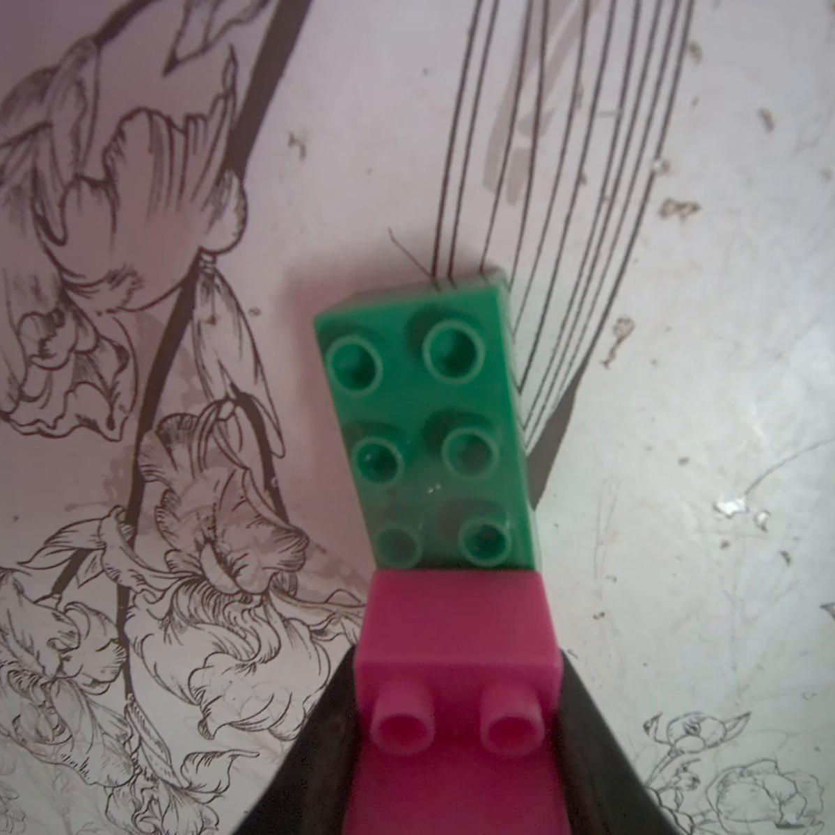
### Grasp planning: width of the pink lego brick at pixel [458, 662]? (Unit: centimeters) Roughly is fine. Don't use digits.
three centimetres

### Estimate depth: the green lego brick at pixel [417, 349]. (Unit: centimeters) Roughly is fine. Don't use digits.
seven centimetres

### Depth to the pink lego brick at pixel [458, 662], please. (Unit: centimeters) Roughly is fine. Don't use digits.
seven centimetres

